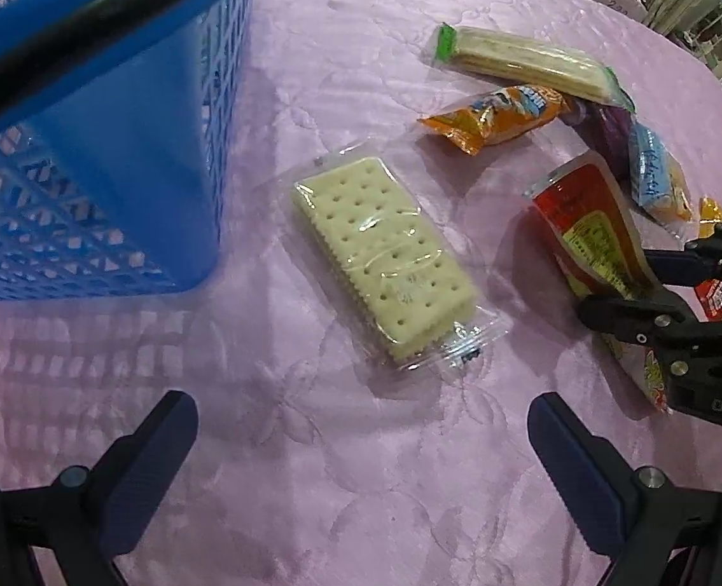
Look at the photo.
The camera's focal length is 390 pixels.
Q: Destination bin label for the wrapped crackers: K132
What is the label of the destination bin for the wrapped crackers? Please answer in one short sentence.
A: The destination bin label is K132.
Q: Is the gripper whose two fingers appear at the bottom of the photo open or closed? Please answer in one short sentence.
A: The gripper is open.
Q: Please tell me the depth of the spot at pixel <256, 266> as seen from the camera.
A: 14.7 cm.
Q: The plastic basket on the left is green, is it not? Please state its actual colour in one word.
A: Blue
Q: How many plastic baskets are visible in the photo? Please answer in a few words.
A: One basket
